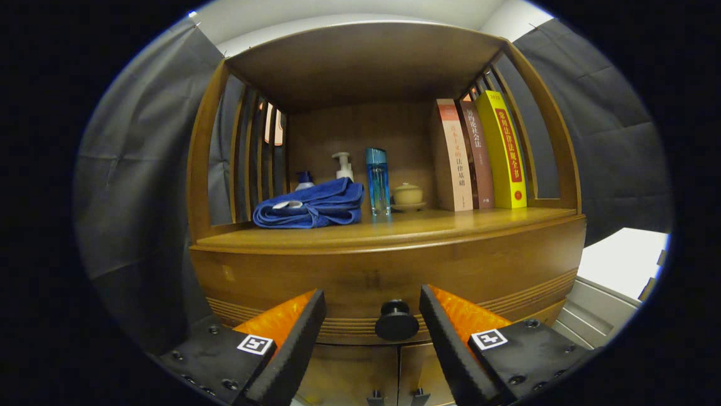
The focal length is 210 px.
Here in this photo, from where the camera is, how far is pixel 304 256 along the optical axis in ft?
0.634

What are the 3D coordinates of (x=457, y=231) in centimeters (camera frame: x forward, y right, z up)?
(19.3, 9.9, -3.3)

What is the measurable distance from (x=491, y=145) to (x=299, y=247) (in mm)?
410

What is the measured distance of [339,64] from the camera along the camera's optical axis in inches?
14.15

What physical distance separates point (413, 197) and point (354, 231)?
261mm

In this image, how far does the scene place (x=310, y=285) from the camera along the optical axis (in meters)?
0.192

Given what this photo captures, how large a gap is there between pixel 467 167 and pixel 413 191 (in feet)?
0.472

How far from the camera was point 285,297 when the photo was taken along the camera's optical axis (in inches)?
7.69

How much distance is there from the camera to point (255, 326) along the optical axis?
3.21 inches

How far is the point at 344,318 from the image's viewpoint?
0.188m

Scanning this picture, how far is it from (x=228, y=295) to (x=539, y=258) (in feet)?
1.297

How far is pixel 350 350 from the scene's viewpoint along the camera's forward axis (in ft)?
0.611

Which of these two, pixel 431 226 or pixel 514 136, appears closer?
pixel 431 226

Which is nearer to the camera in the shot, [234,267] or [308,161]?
[234,267]

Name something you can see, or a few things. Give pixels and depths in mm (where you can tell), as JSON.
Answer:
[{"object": "blue towel", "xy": [312, 206], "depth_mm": 310}, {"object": "tabletop", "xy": [399, 227]}]

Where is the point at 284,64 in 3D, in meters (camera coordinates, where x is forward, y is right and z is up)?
(0.327, -0.168, 0.346)

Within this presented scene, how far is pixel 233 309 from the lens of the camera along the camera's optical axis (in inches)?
7.96

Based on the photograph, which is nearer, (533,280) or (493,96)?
(533,280)
